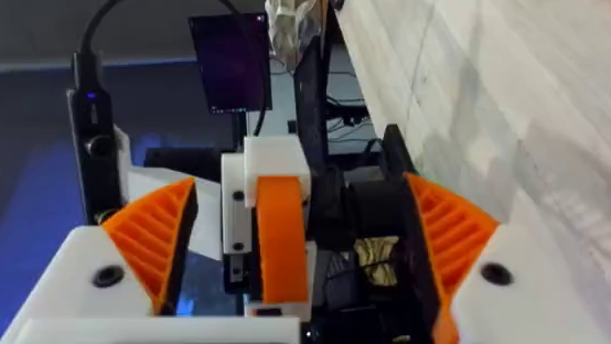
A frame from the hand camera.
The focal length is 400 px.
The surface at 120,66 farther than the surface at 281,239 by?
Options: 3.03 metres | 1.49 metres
3.03 metres
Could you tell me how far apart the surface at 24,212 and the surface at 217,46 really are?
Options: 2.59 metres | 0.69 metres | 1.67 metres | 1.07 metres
1.67 metres
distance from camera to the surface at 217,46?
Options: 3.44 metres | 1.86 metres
1.86 metres
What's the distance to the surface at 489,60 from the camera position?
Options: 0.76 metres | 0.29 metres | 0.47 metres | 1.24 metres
0.29 metres
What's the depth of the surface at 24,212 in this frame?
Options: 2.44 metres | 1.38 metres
2.44 metres
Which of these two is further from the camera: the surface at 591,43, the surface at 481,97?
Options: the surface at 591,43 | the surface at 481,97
the surface at 481,97
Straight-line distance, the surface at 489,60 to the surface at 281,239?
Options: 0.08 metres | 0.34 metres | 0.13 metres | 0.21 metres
0.21 metres
